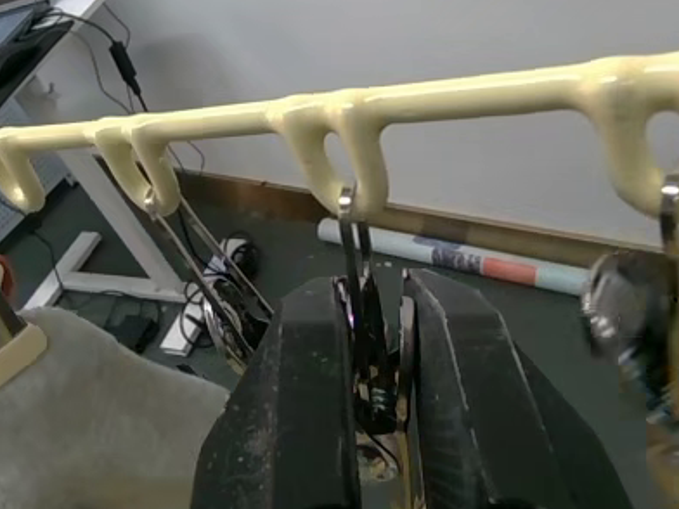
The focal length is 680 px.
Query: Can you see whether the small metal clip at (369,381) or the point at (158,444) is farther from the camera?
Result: That's the point at (158,444).
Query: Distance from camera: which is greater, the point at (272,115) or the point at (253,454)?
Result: That's the point at (272,115).
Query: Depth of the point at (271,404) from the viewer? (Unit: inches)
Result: It's 2.7 inches away.
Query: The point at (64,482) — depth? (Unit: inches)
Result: Its depth is about 8.2 inches.
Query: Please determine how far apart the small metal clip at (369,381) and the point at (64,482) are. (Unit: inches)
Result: ~5.9 inches
